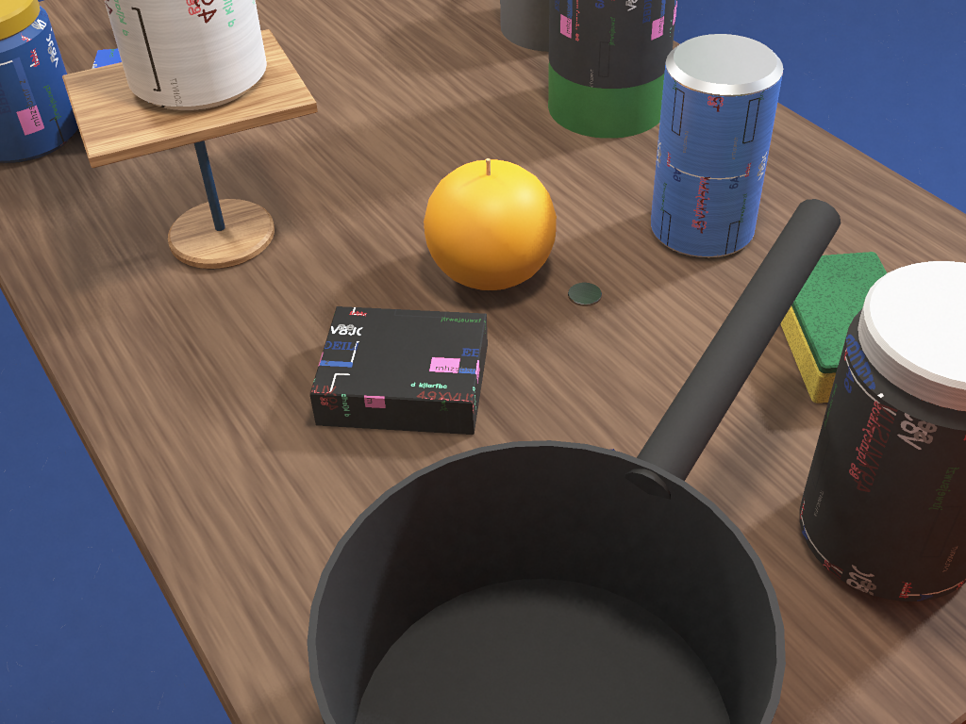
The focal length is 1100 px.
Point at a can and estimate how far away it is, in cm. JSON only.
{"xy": [713, 143], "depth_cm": 62.6}
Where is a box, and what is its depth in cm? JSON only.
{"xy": [401, 370], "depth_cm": 58.7}
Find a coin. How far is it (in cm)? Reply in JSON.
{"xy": [584, 294], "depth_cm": 66.4}
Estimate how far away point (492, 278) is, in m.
0.638
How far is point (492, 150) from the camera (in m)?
0.783
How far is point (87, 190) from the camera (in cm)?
76.2
